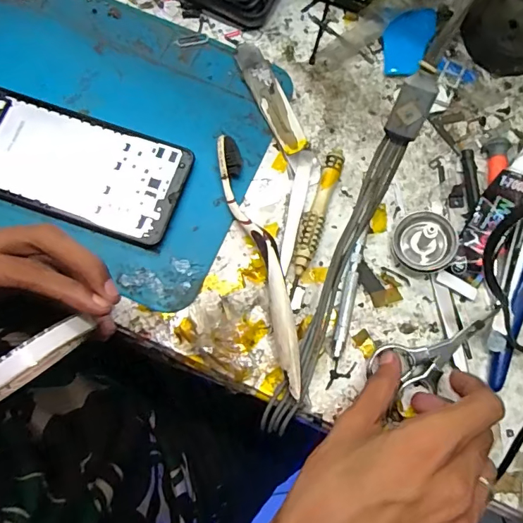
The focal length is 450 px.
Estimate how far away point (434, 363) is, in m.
0.29
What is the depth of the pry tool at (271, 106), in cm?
33.3
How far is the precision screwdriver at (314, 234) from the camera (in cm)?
30.9
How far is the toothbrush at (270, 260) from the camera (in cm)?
29.7
